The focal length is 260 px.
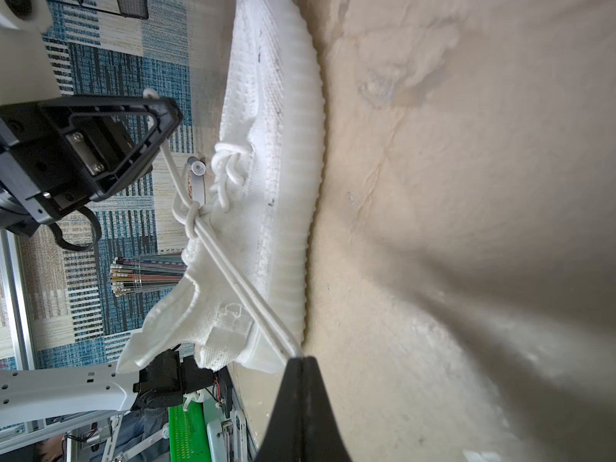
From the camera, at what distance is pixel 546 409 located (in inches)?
2.79

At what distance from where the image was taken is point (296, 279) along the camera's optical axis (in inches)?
6.56

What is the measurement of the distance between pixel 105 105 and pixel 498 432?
255 millimetres

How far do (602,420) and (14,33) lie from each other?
0.317m

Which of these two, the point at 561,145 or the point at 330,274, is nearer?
the point at 561,145

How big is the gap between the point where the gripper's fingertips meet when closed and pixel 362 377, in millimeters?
56

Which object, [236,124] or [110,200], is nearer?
[236,124]

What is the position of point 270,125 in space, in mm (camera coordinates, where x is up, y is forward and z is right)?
(55, 142, -21)

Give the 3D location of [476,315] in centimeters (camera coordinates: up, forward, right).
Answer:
(-2.5, 8.4, 5.3)

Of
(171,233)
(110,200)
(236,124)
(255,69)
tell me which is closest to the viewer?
(255,69)

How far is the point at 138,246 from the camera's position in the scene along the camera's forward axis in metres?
0.702

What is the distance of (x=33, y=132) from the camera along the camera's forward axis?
15.9cm

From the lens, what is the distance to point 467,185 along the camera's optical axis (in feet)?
0.273

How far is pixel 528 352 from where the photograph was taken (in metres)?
0.073

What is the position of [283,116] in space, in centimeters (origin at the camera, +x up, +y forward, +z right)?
(5.7, 13.8, -1.3)

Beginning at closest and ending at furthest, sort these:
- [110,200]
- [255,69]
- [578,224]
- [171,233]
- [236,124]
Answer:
1. [578,224]
2. [255,69]
3. [236,124]
4. [110,200]
5. [171,233]

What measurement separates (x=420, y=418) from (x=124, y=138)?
25.9 centimetres

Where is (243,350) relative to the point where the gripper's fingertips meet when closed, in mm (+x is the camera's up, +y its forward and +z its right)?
(-23, 73, -39)

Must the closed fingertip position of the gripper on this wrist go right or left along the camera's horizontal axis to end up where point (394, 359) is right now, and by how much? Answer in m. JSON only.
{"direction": "right", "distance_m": 0.041}

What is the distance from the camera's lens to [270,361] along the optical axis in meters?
0.174

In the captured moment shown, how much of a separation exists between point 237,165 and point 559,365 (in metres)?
0.161

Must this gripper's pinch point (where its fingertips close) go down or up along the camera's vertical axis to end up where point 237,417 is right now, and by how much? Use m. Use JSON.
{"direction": "down", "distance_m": 0.209}

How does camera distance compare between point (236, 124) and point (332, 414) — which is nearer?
point (332, 414)

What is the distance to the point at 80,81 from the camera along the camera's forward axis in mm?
582

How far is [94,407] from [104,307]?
38.6 cm

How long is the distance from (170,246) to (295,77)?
0.730 metres

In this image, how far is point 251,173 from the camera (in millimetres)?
159
